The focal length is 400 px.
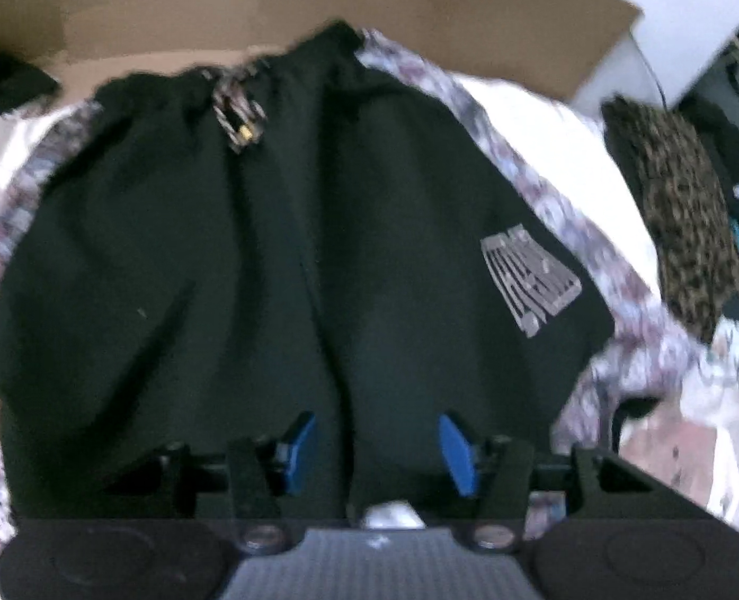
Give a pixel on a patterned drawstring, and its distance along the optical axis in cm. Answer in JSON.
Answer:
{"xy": [237, 115], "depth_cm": 30.5}

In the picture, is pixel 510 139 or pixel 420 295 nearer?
pixel 420 295

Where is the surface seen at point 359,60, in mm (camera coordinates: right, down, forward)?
(-13, -271, 379)

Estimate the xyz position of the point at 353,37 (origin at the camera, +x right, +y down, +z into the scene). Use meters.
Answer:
(-0.021, -0.307, 0.379)

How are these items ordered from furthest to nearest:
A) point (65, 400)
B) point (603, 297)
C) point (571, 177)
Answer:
point (571, 177) → point (603, 297) → point (65, 400)

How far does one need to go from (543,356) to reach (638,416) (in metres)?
0.12

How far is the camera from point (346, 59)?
36.8 centimetres

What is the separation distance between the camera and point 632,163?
382mm

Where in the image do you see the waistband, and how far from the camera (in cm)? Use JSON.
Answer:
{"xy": [277, 62], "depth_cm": 34.7}

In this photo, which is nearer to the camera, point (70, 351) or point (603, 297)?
point (70, 351)

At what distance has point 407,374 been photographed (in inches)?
9.90

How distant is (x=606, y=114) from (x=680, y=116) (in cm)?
15.6

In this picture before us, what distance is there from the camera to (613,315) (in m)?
0.32

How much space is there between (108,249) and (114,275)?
0.083ft

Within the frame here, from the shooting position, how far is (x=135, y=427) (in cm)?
20.6

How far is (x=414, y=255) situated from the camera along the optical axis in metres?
0.29

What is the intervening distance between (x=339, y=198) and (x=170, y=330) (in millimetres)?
158

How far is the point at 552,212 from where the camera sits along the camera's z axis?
360 millimetres

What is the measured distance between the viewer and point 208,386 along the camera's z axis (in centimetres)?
22.1

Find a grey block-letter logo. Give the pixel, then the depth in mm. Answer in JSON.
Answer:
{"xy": [534, 279], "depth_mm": 312}
